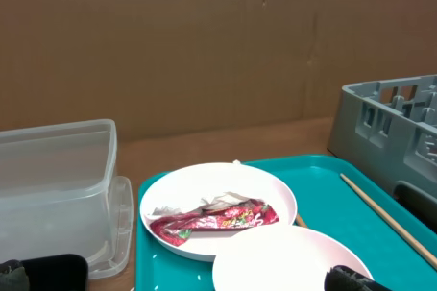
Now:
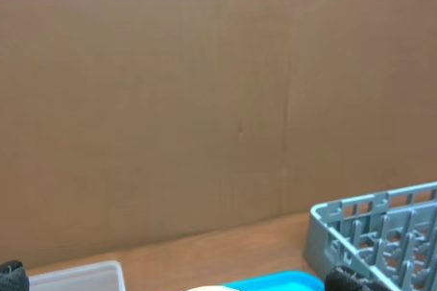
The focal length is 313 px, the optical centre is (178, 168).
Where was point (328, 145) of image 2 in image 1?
[366, 31]
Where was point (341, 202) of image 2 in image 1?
[379, 82]
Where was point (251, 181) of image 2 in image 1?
[271, 70]
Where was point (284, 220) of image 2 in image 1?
[306, 122]
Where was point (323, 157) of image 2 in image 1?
[358, 46]
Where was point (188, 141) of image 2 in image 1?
[202, 8]
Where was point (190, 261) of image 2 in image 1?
[197, 151]
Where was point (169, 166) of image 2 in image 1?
[178, 40]
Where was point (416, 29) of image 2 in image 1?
out of view
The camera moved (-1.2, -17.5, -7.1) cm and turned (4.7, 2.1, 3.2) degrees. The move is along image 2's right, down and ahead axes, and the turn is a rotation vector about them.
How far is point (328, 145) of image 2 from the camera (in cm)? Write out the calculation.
Same point in image 1: (366, 31)
Lens distortion: small
With the camera's turn undone = (366, 31) rotated by (-4.7, -2.1, -3.2) degrees = (338, 54)
Shift in y = 54 - 145 = -91 px
Pixels from centre = 54 - 168 = -114 px
Depth = (focal length * move down - pixels from centre * move ahead) / shift = (313 * (-17.5) - (-114) * (-7.1)) / (-91) = (-5477.5 - 809.4) / (-91) = -6286.9 / (-91) = 69.1 cm
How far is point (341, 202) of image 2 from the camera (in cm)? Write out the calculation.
Same point in image 1: (379, 82)
Lens distortion: small
With the camera's turn undone = (379, 82) rotated by (-4.7, -2.1, -3.2) degrees = (355, 100)
Shift in y = 100 - 202 = -102 px
Pixels from centre = 100 - 168 = -68 px
Depth = (focal length * move down - pixels from centre * move ahead) / shift = (313 * (-17.5) - (-68) * (-7.1)) / (-102) = (-5477.5 - 482.8) / (-102) = -5960.3 / (-102) = 58.4 cm
